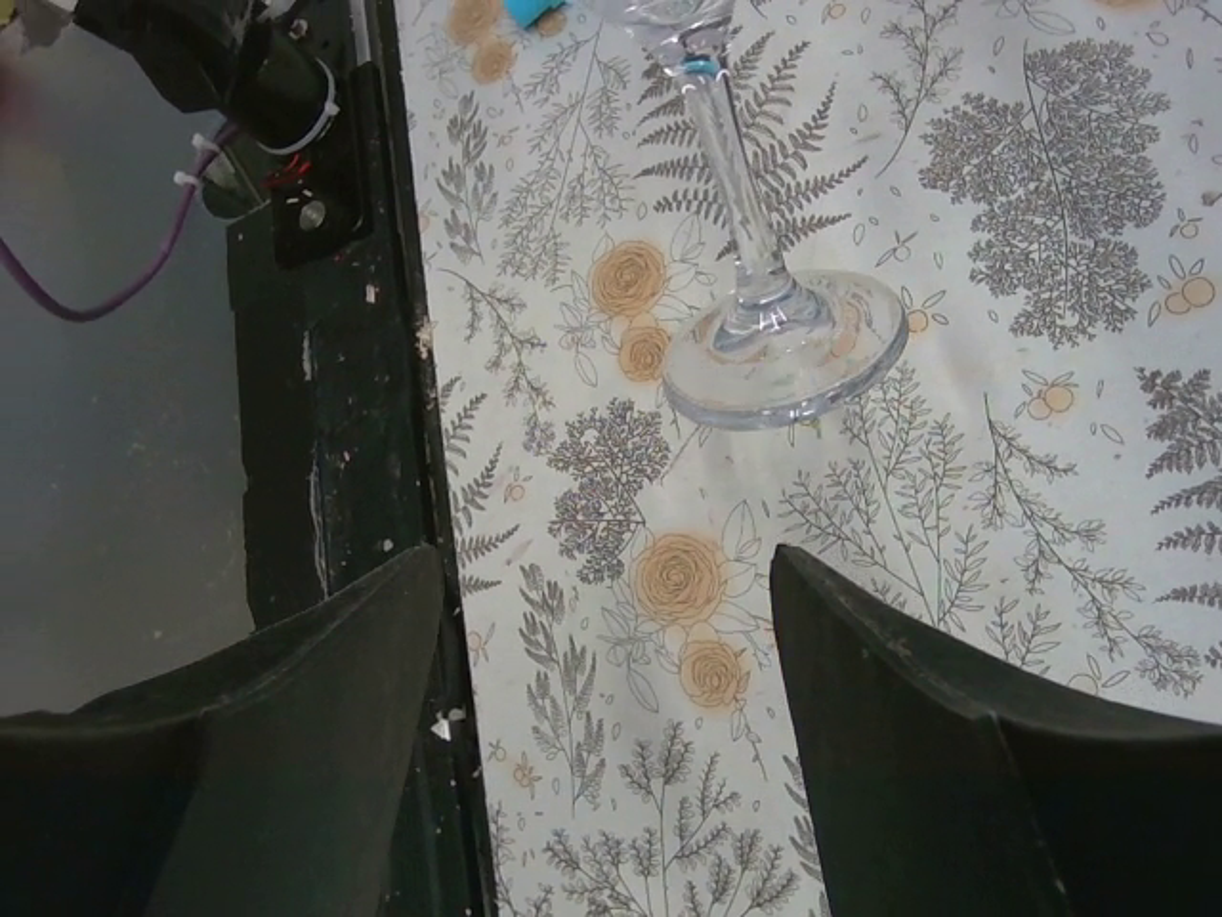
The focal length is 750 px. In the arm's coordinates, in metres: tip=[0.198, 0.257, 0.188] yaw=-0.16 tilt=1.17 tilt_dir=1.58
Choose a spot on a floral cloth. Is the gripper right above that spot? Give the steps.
Floral cloth: pixel (1003, 157)
Where the gripper would land: (769, 620)
Error right in the picture ≈ 0.107 m
Error up in the picture ≈ 0.184 m
Picture right, in the arm's axes = (cos(yaw), sin(yaw)) = (cos(-0.16), sin(-0.16)) = (0.987, -0.159)
Picture up, in the arm's axes = (-sin(yaw), cos(yaw)) = (0.159, 0.987)
Move = error right × picture right + error up × picture up = 0.107 × (0.987, -0.159) + 0.184 × (0.159, 0.987) = (0.135, 0.165) m
Goal = tip + move = (0.198, 0.257) + (0.135, 0.165) = (0.333, 0.422) m
Distance to move = √(0.135² + 0.165²) = 0.213 m
Lined up (within 0.02 m)? 0.213 ≥ 0.02, so no
